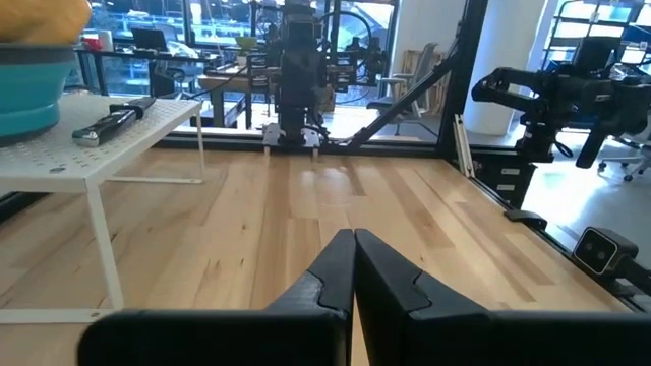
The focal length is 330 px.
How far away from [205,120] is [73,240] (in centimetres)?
211.3

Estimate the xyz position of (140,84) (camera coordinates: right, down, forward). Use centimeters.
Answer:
(-214.6, -116.7, 375.9)

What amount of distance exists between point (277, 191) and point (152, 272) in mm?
245

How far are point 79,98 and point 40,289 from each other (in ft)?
0.931

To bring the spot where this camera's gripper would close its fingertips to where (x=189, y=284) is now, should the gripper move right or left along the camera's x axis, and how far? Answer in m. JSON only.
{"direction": "left", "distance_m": 0.151}

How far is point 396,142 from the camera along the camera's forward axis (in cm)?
80.3

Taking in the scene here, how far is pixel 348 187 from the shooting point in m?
0.594

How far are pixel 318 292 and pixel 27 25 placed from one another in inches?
13.83

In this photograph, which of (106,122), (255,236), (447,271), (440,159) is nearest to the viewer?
(106,122)

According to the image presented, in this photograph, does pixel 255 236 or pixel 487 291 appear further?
pixel 255 236

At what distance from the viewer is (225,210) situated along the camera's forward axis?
0.482 m

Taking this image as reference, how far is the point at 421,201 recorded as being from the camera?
0.557 meters

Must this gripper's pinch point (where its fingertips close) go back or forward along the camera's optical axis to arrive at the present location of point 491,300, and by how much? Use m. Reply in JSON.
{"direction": "forward", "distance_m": 0.237}

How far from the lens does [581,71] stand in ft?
2.272

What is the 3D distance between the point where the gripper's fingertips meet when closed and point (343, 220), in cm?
37.4

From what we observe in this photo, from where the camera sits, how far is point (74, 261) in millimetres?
354

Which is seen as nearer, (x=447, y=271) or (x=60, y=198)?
(x=447, y=271)

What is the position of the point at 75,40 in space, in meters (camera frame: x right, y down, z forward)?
(-0.231, -0.134, 0.299)

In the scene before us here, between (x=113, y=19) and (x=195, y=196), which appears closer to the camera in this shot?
(x=195, y=196)

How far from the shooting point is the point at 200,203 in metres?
0.496

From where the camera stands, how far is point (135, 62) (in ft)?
12.071

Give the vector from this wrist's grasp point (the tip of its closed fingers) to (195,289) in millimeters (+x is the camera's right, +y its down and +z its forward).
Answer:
(-143, 85, 221)

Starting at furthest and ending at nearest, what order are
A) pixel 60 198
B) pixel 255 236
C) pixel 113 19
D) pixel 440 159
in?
pixel 113 19, pixel 440 159, pixel 60 198, pixel 255 236

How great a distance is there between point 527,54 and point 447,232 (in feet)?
13.361

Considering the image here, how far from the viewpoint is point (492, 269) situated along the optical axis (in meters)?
0.395

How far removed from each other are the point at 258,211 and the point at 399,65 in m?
3.854

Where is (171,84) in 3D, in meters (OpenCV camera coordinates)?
(-1.787, -1.161, 3.748)
